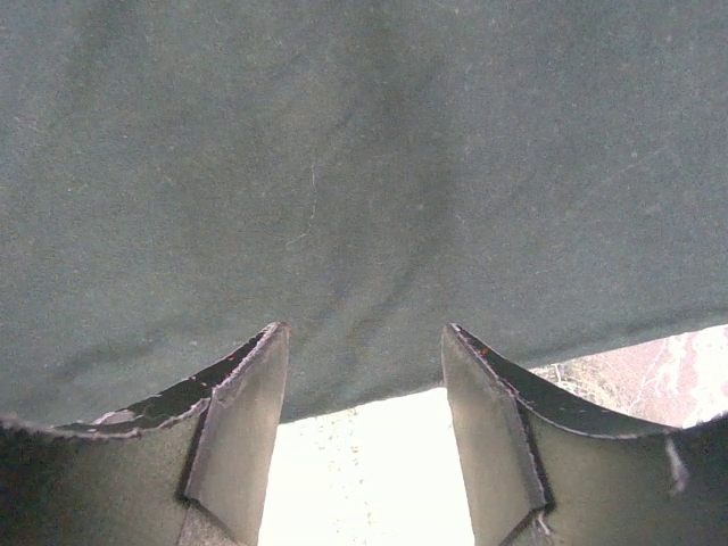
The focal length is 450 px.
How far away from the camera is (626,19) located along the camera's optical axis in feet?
0.550

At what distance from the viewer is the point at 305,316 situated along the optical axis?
0.674ft

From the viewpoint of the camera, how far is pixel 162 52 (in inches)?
6.45

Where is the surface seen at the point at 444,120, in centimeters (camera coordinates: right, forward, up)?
(3.0, 17.7, 6.3)

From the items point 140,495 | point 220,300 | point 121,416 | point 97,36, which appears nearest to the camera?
point 140,495

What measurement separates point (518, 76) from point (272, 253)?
0.123 meters

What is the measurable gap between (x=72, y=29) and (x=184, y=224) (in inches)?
3.11

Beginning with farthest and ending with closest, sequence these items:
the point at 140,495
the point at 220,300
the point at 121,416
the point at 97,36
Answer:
the point at 220,300, the point at 97,36, the point at 121,416, the point at 140,495

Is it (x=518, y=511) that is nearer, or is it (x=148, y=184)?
(x=518, y=511)

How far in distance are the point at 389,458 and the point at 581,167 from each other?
17.1 cm

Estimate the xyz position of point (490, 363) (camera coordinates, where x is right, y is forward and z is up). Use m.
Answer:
(0.029, 0.107, -0.021)

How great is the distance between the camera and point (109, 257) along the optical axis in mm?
190

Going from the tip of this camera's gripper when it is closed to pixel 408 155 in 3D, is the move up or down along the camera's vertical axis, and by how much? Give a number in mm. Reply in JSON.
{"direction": "up", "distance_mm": 69}

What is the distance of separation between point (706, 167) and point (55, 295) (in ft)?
0.951

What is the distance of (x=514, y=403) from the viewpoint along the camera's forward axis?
3.28 inches

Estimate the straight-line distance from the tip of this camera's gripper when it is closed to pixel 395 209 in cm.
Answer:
6.4

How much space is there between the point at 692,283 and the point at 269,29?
8.57 inches

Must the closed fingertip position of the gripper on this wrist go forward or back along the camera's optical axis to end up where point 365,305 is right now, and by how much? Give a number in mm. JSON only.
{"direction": "forward", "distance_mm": 55}

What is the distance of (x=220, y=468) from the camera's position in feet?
0.278

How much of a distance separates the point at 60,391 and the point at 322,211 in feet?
0.504

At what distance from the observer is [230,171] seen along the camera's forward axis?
18.0cm

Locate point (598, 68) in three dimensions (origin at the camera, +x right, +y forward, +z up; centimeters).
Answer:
(9.1, 17.4, 8.2)

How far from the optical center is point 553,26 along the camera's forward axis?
167 mm

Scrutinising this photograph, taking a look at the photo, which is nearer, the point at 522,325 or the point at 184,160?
the point at 184,160

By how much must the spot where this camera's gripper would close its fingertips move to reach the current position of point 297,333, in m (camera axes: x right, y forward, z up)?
(-0.031, 0.059, -0.007)

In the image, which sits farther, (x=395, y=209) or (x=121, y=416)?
(x=395, y=209)

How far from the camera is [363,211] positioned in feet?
0.619
